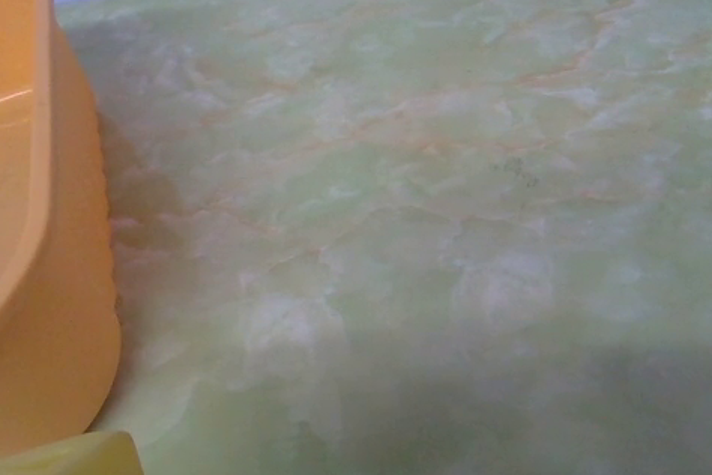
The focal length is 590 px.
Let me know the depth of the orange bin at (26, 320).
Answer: 13.5 centimeters
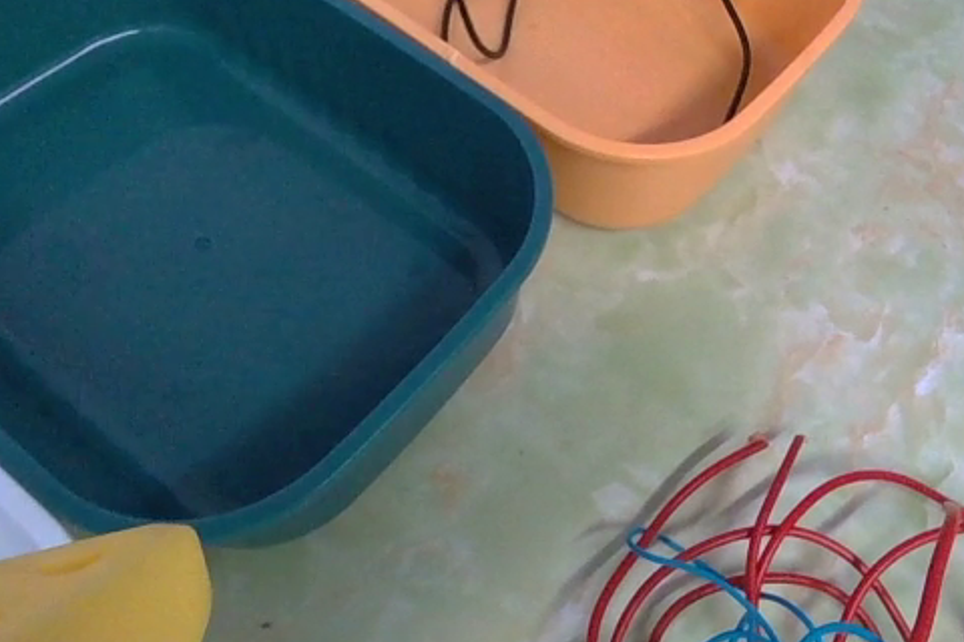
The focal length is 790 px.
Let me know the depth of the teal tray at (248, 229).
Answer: 29.4 centimeters
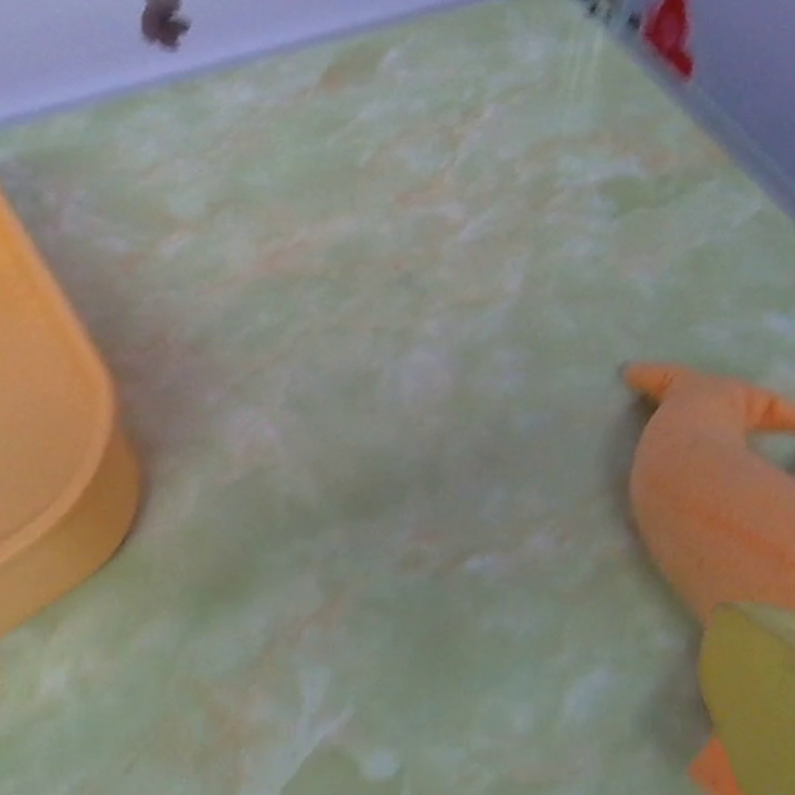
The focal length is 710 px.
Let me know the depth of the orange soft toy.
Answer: 20.8 centimeters
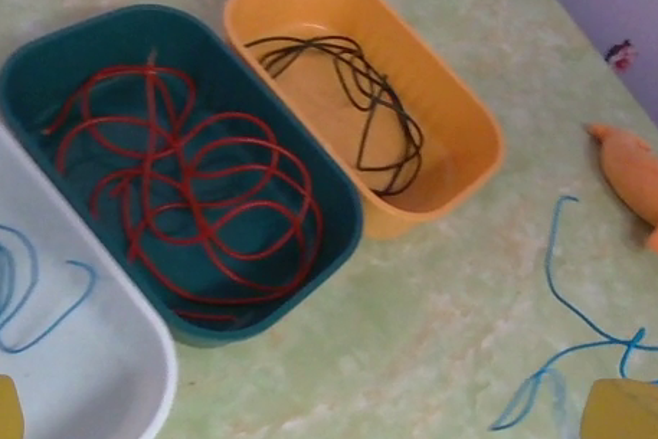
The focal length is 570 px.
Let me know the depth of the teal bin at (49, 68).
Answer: 39.2 centimeters
